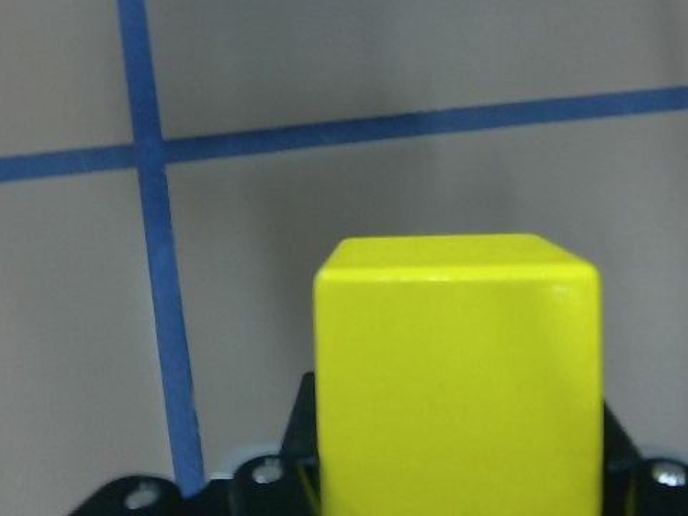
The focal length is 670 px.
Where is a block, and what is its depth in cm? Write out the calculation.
Position in the image: (457, 345)
Edges: (316, 386), (601, 386)
Size in pixels = 601 - 316 = 285 px
Physical size ≈ 5.0 cm
Distance = focal length * physical size / size in pixels = 670 * 5.0 / 285 = 11.8 cm
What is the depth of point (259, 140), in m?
0.271
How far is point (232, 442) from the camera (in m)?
0.281
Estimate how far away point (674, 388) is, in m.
0.301
